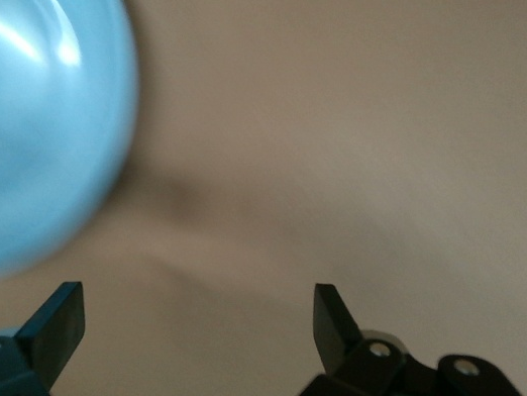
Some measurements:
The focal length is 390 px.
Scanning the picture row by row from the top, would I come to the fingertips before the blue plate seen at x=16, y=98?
No.
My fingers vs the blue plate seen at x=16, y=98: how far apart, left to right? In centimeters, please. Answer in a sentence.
Lining my fingers up with the blue plate seen at x=16, y=98 takes a sideways move of 9.5 centimeters to the left.
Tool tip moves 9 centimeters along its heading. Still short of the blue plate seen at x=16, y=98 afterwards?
no
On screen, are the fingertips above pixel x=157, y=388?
Yes.
